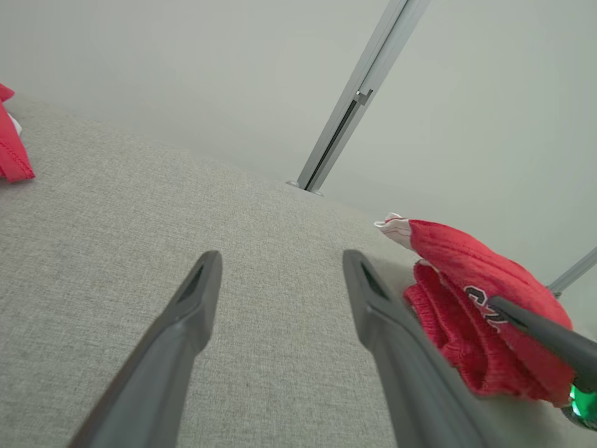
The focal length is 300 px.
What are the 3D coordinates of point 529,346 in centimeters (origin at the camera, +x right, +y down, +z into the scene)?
(17.5, 9.3, 22.5)

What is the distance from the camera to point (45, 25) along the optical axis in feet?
1.738

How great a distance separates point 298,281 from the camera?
25.4cm

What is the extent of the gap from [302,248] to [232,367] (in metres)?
0.145

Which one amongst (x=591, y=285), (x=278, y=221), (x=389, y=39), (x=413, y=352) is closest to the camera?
(x=413, y=352)

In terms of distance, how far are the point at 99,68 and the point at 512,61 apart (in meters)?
0.860

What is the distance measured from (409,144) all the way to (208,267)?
0.755 m

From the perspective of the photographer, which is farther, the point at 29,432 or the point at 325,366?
the point at 325,366

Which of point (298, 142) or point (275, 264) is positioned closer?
point (275, 264)

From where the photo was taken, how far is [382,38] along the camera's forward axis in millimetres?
626

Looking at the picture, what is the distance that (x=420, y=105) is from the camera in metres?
0.706

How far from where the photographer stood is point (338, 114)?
0.700m

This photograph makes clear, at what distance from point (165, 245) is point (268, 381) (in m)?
0.120

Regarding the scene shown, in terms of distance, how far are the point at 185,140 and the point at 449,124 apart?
615 mm

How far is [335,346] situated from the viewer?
8.49 inches

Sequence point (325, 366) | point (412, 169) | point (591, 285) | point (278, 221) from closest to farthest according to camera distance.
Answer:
point (325, 366), point (278, 221), point (412, 169), point (591, 285)

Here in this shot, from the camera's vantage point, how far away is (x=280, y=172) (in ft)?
2.488

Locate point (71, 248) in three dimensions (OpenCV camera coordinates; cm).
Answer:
(-14.2, 1.5, 18.2)

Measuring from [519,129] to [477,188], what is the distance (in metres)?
0.170

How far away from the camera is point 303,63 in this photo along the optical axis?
63.1 centimetres

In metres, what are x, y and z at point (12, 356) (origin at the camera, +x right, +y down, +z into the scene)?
(-0.131, 0.060, 0.127)

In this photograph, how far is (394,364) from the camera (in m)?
0.067

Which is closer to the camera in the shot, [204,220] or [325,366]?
[325,366]
